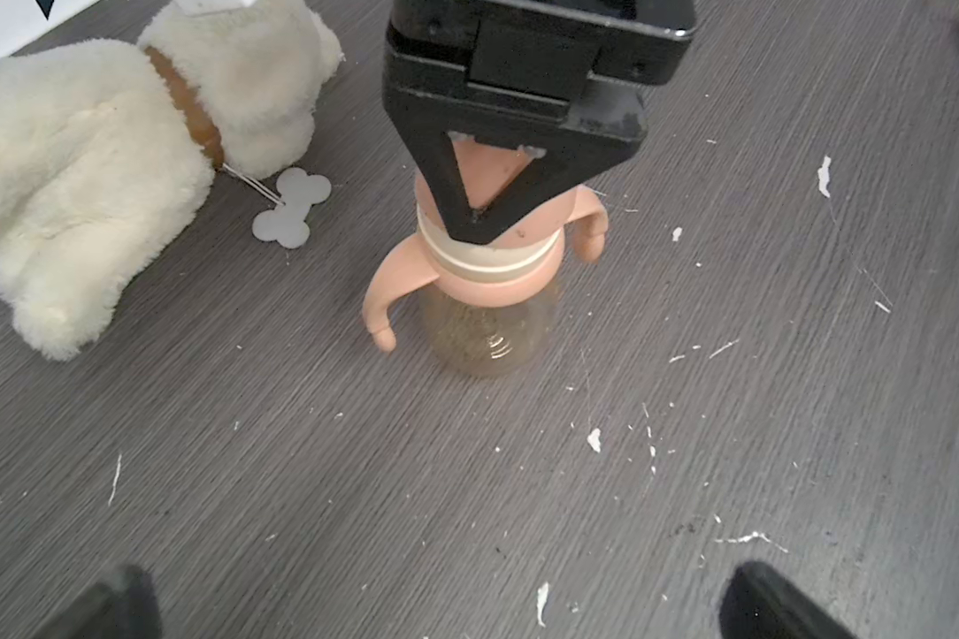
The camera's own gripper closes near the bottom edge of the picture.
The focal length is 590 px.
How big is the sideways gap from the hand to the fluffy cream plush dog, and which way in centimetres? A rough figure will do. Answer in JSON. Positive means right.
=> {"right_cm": -18}
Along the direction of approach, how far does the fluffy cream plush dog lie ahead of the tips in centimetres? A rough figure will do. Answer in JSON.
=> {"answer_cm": 21}
